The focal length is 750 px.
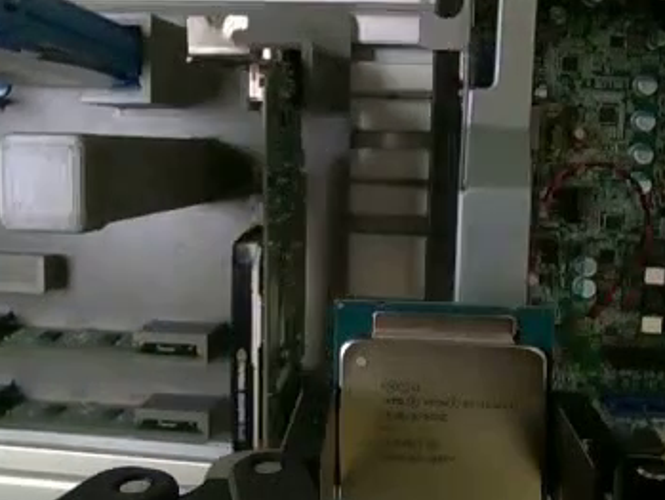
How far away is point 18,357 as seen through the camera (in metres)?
0.386

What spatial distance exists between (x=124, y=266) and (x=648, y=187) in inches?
9.60

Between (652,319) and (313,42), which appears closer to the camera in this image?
(652,319)

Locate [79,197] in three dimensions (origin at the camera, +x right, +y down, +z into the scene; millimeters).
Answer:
(-73, -15, 221)

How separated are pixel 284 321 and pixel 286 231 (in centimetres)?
3.7

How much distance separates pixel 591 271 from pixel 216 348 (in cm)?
17.3

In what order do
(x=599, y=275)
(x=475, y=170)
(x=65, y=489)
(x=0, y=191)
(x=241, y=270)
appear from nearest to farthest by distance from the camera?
(x=475, y=170) → (x=0, y=191) → (x=241, y=270) → (x=599, y=275) → (x=65, y=489)

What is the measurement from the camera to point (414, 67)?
1.118ft

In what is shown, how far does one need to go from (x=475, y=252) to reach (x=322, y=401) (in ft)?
0.192

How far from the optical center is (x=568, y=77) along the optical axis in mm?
312

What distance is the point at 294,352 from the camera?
0.328m

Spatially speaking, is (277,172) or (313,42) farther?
(313,42)

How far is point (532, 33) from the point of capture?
0.182 m

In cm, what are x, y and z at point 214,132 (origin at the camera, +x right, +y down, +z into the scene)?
(-5.5, -5.5, 35.2)

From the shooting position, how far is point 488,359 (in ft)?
0.453

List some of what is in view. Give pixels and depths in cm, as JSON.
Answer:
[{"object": "cpu", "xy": [439, 434], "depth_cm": 13.8}]

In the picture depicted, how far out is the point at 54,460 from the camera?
1.292ft

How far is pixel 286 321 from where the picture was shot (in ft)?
1.029
